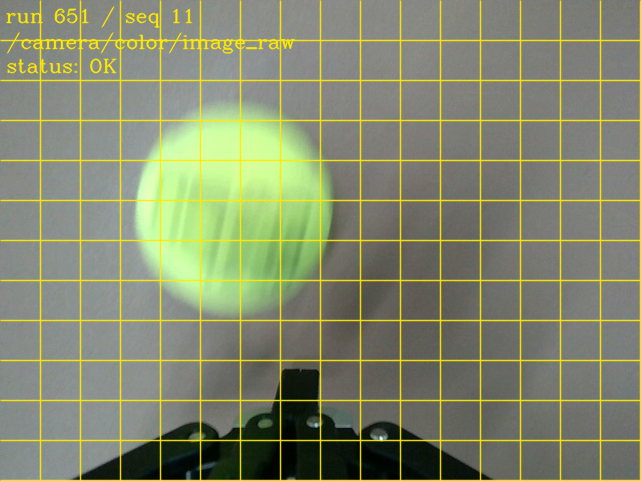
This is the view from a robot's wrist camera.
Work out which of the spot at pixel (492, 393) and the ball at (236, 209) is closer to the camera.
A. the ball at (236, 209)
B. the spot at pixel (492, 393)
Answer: A
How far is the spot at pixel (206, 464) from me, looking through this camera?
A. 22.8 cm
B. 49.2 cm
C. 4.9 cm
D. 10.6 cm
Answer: D
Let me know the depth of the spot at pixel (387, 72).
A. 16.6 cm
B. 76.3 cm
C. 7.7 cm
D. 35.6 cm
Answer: A
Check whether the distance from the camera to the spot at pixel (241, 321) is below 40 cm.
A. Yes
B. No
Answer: A
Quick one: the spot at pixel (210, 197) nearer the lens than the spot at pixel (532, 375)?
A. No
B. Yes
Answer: B
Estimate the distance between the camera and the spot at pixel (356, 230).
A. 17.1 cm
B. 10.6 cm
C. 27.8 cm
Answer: A
